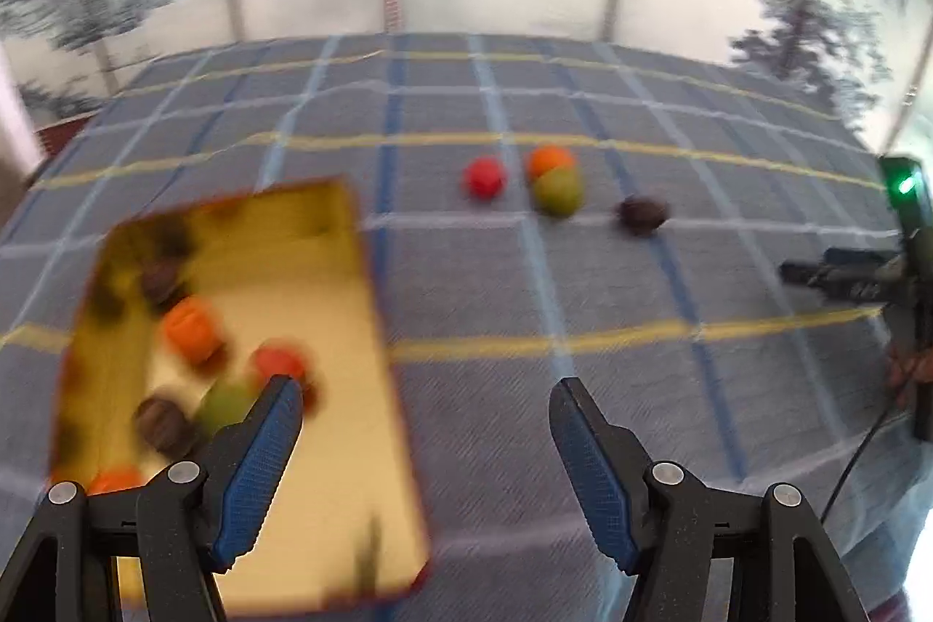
In the comparison between the red fruit seen at (485, 178) and the gold tin seen at (306, 500), the closer to the camera is the gold tin.
The orange fruit seen at (551, 160) sits 32.8 cm from the camera.
The width of the green fruit seen at (558, 195) is 3.8 cm.
